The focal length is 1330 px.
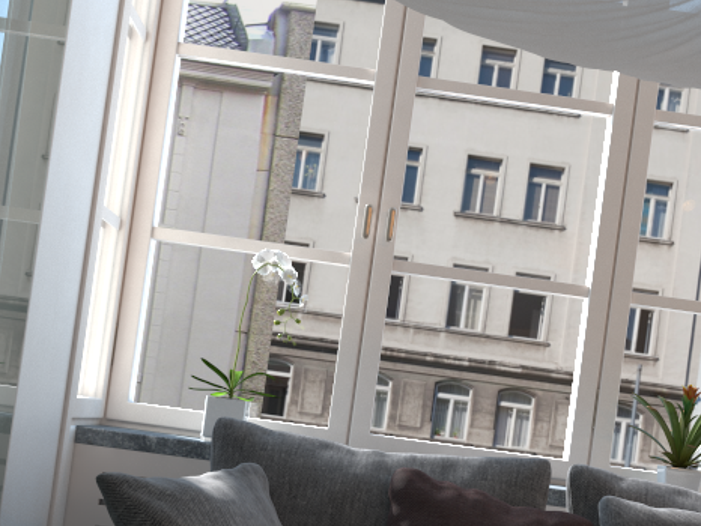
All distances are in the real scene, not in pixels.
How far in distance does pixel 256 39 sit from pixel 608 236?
59.2 meters

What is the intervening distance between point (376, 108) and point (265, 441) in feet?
3.73

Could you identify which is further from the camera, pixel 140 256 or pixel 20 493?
pixel 140 256

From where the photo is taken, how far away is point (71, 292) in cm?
322

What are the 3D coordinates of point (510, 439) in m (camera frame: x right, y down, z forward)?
(7.03, 7.74, 57.72)

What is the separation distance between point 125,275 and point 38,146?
1.06 metres

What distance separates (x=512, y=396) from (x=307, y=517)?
183 feet

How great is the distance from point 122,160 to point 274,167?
44011 millimetres

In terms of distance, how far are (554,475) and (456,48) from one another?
58084 millimetres

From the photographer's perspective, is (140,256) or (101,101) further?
(140,256)

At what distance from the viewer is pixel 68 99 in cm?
298

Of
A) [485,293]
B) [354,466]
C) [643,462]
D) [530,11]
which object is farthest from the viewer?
[485,293]

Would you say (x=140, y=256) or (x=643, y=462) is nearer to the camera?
(x=140, y=256)

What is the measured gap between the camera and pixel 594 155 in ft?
191

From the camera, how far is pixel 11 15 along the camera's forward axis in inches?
98.4

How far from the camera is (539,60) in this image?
59578 mm

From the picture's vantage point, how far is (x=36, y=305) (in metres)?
2.91

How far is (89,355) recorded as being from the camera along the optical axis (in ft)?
57.0

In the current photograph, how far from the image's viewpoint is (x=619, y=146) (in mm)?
3829

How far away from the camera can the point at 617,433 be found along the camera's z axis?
56.1 metres

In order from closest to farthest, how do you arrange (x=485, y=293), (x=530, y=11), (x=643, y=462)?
(x=530, y=11) < (x=643, y=462) < (x=485, y=293)

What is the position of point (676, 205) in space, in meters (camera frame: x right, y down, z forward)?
(13.91, -2.46, 56.80)

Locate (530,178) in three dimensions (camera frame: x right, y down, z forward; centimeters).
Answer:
(797, -373, 5923)
